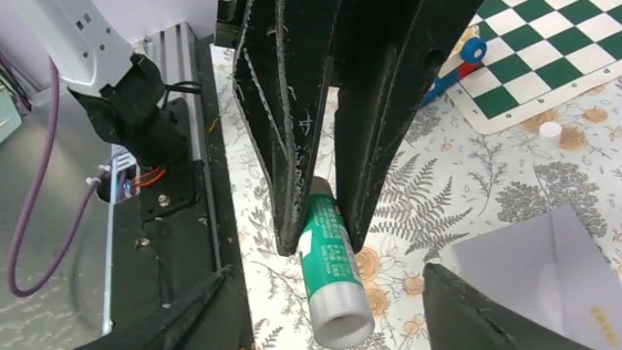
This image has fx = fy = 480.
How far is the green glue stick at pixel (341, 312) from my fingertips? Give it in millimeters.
12 mm
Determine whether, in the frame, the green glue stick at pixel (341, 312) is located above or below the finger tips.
below
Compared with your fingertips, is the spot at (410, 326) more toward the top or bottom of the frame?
bottom
